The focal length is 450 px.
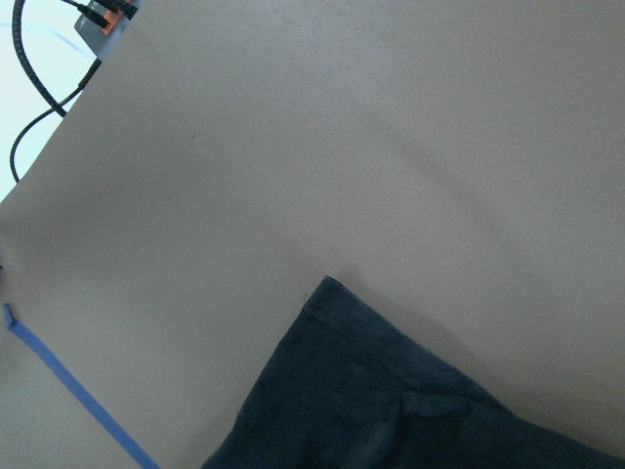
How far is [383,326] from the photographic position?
0.255m

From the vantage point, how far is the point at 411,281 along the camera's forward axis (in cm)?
25.7

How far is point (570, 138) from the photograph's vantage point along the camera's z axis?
0.776 ft

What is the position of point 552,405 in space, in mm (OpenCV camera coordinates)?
(129, 93, 244)

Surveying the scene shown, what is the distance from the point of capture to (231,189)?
27.6 cm

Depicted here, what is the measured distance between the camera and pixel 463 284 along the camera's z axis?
0.825 ft

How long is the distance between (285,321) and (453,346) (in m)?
0.098

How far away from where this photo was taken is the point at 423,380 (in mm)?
248

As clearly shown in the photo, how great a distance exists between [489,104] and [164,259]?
213mm

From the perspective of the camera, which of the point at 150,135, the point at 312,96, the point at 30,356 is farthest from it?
the point at 30,356

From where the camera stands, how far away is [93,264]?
29.8 centimetres

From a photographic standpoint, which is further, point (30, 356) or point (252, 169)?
point (30, 356)

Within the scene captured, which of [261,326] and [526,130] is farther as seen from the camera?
[261,326]

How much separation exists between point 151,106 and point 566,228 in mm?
252

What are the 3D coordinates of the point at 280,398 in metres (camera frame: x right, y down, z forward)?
(-0.020, 0.098, 0.268)

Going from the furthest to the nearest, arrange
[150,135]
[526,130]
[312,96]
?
[150,135], [312,96], [526,130]

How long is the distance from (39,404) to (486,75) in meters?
0.355

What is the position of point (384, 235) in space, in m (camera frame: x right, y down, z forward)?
(0.040, 0.002, 0.259)

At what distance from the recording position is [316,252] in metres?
0.268

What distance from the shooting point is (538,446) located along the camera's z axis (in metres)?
0.234

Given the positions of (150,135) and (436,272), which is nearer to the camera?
(436,272)

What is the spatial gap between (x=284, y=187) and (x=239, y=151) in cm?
3.5

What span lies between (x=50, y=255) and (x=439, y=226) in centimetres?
25.4
